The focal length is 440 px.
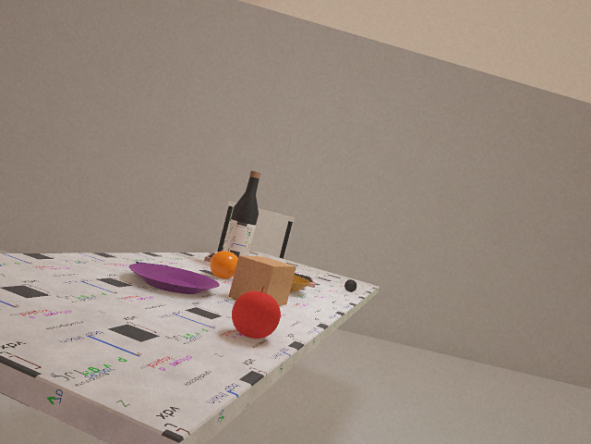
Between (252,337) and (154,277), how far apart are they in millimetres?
347

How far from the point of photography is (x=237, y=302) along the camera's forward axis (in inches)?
27.06

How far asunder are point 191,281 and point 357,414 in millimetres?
1514

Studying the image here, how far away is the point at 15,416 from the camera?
56.56 inches

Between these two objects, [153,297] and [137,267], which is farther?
[137,267]

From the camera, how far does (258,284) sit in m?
0.93

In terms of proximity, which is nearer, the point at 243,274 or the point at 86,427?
the point at 86,427

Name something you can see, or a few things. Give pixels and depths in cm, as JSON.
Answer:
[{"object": "box", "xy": [262, 276], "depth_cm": 92.7}, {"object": "plate", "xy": [174, 278], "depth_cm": 97.3}, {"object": "bottle", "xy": [243, 219], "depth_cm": 125.8}]

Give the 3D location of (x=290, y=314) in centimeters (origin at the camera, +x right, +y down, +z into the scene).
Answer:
(-1.1, 19.5, 93.9)

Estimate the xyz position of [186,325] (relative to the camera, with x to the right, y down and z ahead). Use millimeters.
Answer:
(-166, 158, 678)

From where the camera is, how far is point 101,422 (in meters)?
0.39

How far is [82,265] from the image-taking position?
90.3cm

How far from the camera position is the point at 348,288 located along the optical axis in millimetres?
1498

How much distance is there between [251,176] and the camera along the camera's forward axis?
1282mm

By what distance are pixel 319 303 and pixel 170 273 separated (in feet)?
1.27

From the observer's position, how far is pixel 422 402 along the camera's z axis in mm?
2545

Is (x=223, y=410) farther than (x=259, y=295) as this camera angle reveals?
No

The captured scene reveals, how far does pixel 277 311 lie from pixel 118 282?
1.110ft
